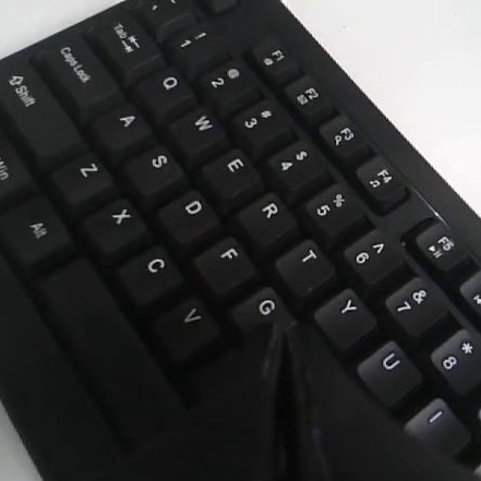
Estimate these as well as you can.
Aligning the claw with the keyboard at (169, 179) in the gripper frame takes 0.033 m to the left and 0.034 m up.
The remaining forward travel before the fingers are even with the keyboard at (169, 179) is 0.060 m.
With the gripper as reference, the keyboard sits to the left.
